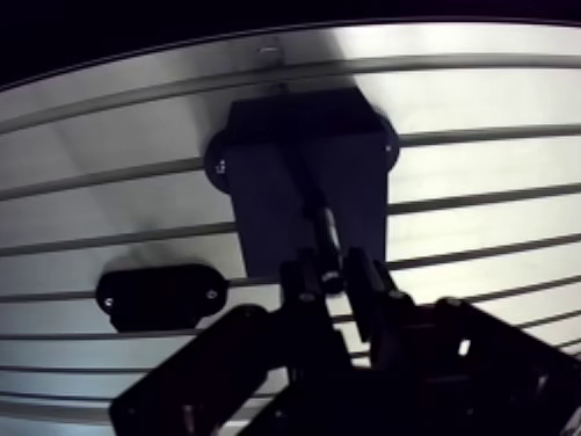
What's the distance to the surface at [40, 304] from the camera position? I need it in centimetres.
33.2cm

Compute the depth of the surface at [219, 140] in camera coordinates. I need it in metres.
0.257m

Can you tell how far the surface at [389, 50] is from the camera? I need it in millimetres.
238mm

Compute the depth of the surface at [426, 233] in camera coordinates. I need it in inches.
12.2in

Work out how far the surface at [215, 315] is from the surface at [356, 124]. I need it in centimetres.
21.2cm

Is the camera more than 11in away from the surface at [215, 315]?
Yes

